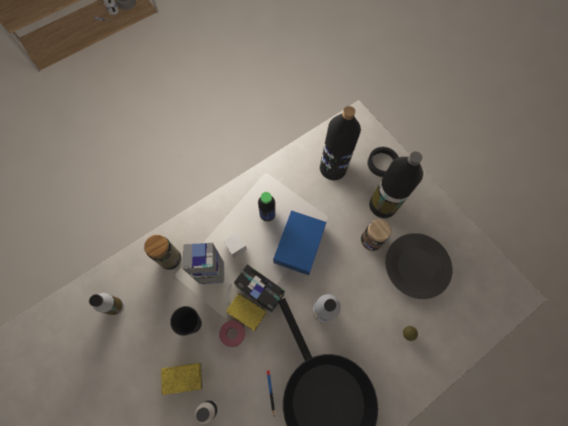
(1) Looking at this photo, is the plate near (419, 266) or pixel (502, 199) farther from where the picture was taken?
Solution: The more distant is pixel (502, 199).
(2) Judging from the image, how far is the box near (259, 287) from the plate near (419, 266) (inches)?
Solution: About 18.7 inches apart.
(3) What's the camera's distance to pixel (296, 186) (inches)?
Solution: I'd estimate 48.4 inches.
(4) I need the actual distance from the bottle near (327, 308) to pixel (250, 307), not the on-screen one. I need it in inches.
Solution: approx 8.9 inches
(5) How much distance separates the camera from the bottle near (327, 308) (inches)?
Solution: Looks like 37.8 inches.
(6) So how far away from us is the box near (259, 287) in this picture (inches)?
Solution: The camera is 41.1 inches from the box near (259, 287).
